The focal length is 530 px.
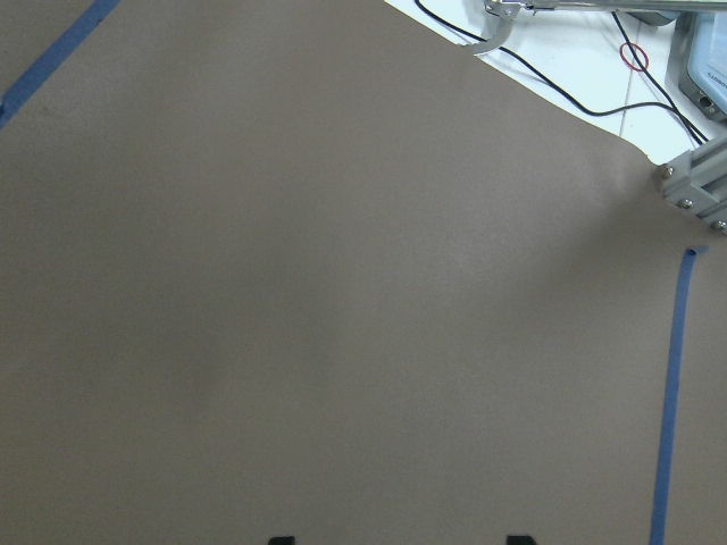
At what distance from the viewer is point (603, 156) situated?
1.243 feet

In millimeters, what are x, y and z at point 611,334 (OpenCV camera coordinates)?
(153, 36, 326)

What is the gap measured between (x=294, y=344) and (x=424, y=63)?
213 millimetres

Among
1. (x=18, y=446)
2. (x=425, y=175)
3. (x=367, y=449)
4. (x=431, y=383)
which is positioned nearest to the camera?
(x=18, y=446)

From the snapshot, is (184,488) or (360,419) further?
(360,419)

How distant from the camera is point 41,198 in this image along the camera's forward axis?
9.48 inches

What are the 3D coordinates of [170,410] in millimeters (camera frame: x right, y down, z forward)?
(-84, 58, 229)

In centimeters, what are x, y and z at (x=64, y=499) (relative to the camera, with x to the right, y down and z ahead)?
(-11.7, 8.7, 20.5)

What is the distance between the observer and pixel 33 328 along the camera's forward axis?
0.728 ft

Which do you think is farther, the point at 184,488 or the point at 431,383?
the point at 431,383

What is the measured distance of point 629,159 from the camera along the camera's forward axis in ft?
1.269

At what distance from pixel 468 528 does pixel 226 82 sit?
26.6 cm

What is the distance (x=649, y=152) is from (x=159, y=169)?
0.518 metres

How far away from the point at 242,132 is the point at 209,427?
15.5cm

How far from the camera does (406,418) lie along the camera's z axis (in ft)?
0.860

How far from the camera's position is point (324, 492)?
23.8cm

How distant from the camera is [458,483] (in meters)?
0.260

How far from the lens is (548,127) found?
37.1 cm

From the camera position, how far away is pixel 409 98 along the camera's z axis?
0.337 meters

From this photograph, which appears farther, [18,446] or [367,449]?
[367,449]

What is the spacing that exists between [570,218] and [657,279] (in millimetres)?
74

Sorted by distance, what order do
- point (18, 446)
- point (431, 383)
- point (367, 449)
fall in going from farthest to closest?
point (431, 383)
point (367, 449)
point (18, 446)

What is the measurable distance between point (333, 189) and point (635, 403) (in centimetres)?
21.8
